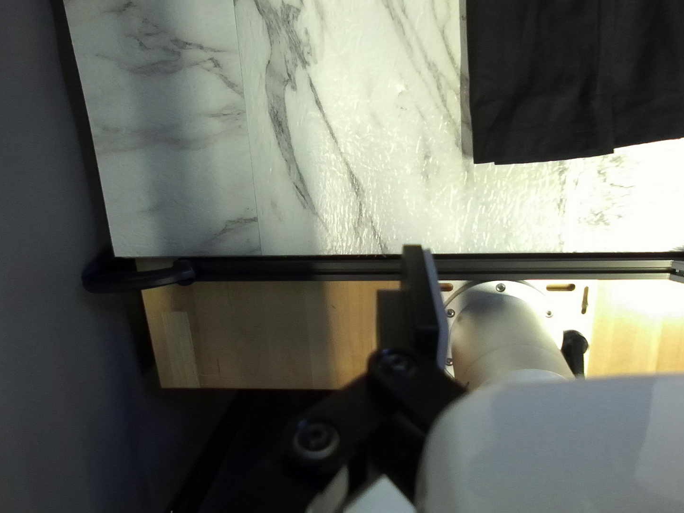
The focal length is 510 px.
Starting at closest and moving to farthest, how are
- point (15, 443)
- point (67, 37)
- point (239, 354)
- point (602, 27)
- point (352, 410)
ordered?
point (352, 410) → point (602, 27) → point (15, 443) → point (67, 37) → point (239, 354)

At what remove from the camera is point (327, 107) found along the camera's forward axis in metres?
0.473

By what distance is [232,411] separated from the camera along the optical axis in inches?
34.12

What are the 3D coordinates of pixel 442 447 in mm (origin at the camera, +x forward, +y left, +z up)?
(70, -14, -26)

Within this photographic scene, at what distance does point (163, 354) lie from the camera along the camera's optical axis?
23.26 inches

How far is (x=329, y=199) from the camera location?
0.500 m

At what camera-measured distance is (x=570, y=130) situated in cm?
43.5

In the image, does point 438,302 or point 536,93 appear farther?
point 536,93

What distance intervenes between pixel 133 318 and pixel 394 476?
1.860 feet

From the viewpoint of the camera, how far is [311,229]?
512 millimetres

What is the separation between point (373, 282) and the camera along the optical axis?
0.529 meters

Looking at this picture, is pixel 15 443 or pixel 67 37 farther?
pixel 67 37

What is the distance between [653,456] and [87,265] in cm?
55.7

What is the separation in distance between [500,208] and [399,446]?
41.3 cm

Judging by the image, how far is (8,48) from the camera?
17.13 inches

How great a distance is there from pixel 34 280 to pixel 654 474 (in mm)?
510

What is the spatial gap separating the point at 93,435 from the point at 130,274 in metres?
0.180

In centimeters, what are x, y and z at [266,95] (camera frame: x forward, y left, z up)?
(47.6, 6.9, 14.7)

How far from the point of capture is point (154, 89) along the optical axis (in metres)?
0.487

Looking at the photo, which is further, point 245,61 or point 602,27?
point 245,61

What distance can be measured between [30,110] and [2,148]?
4.9 centimetres

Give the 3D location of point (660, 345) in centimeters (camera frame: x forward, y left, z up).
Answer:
(51.0, -32.5, -9.1)

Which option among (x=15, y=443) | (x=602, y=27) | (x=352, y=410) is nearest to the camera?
(x=352, y=410)
